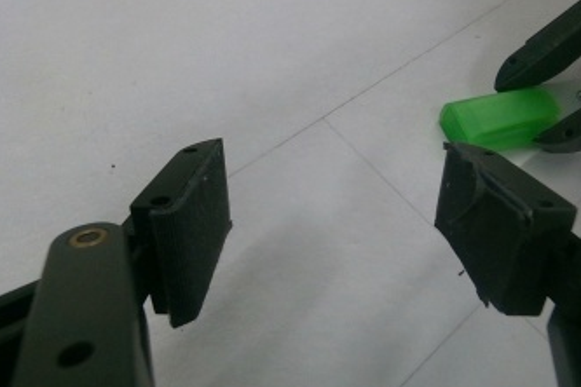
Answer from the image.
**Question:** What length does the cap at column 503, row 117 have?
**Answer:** 4.4cm

